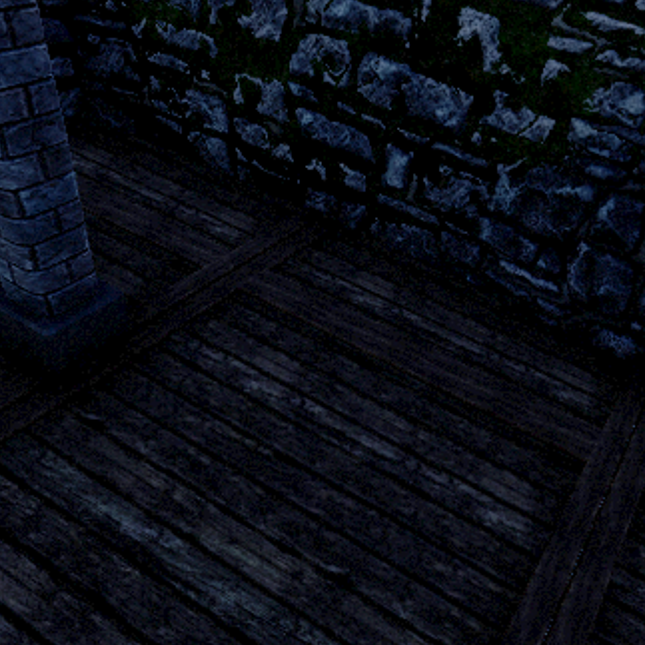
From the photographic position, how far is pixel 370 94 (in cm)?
482

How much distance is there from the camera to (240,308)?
15.1 feet

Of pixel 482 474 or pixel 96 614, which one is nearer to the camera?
pixel 96 614

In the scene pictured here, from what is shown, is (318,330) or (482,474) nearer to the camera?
(482,474)

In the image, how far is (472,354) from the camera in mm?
4338

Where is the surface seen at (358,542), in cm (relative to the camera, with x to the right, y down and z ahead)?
(19, 111, 316)

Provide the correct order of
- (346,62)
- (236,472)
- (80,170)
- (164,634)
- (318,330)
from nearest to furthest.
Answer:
(164,634), (236,472), (318,330), (346,62), (80,170)

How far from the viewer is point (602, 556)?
10.1 ft

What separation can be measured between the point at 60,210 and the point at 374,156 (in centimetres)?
242

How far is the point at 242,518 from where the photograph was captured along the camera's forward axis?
325cm

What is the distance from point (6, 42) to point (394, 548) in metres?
2.86

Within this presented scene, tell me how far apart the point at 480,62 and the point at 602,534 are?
9.96ft

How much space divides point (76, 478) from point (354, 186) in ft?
10.1

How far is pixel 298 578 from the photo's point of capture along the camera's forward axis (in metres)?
2.99

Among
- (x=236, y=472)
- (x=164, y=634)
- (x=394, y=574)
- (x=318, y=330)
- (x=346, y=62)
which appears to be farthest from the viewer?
(x=346, y=62)

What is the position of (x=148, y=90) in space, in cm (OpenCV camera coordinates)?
(-152, -208, 624)

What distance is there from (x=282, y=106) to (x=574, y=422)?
339 cm

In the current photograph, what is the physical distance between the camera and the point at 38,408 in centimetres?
373

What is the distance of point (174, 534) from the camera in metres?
3.16

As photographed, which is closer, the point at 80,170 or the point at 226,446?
the point at 226,446

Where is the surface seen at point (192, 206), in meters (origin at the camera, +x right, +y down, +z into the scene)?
(-1.04, -0.95, 5.64)

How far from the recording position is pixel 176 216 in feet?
18.0

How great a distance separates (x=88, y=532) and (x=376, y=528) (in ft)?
4.52
